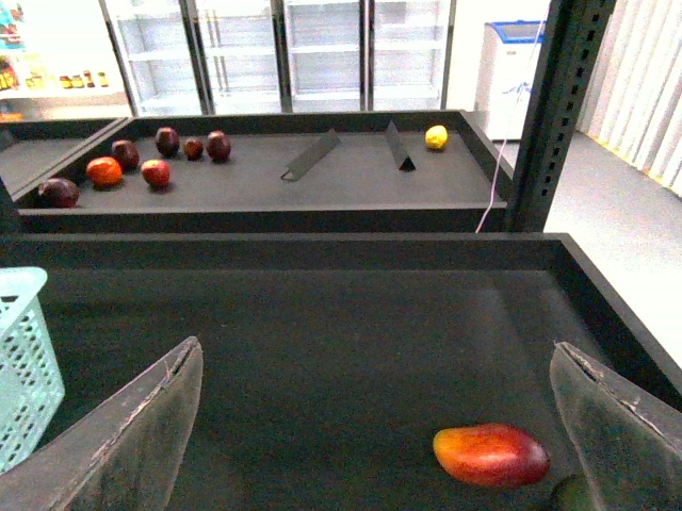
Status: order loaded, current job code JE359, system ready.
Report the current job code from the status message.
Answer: The current job code is JE359.
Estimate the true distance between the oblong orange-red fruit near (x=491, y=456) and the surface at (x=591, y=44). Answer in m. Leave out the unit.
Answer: 0.614
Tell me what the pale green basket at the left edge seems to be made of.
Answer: It seems to be made of plastic.
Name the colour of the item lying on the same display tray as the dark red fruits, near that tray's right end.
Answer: Yellow
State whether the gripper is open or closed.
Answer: Open
